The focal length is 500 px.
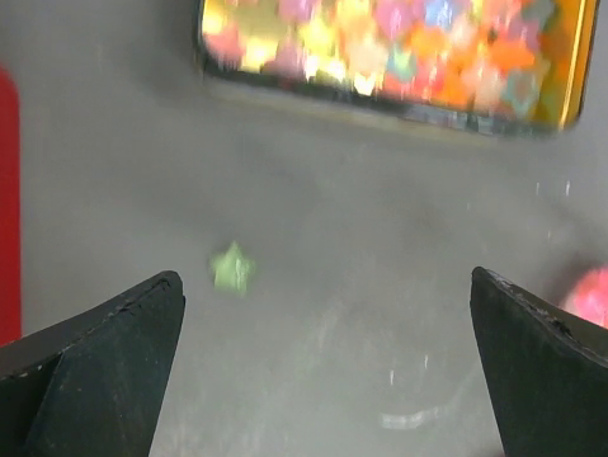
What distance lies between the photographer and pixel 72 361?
0.088 meters

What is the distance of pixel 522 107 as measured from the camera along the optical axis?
0.243 m

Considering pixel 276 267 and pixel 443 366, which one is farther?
pixel 443 366

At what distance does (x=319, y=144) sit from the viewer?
24.6 centimetres

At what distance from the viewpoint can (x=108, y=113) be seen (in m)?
0.224

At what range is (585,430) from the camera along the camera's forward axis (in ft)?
0.267

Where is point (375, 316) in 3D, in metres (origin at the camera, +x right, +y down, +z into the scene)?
(0.038, 0.047, 0.262)

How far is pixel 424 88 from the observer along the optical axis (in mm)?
245

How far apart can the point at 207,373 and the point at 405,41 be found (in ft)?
0.622

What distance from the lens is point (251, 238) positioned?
0.798 ft

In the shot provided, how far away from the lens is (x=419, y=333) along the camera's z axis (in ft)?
0.881

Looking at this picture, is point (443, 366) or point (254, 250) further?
point (443, 366)

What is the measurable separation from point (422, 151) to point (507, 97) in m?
0.050

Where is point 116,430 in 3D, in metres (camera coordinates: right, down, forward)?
(-0.040, 0.043, 0.106)

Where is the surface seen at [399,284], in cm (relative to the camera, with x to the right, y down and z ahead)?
(5.1, 3.0, 26.3)

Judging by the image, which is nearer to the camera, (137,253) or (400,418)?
(137,253)

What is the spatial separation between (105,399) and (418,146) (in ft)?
0.663

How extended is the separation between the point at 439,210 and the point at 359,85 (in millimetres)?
80

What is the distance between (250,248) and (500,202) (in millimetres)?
141

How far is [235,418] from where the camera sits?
25.0cm

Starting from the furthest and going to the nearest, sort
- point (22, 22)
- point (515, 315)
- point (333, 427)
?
point (333, 427) → point (22, 22) → point (515, 315)

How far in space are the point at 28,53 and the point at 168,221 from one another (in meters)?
0.093

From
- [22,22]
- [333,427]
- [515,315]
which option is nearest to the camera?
[515,315]
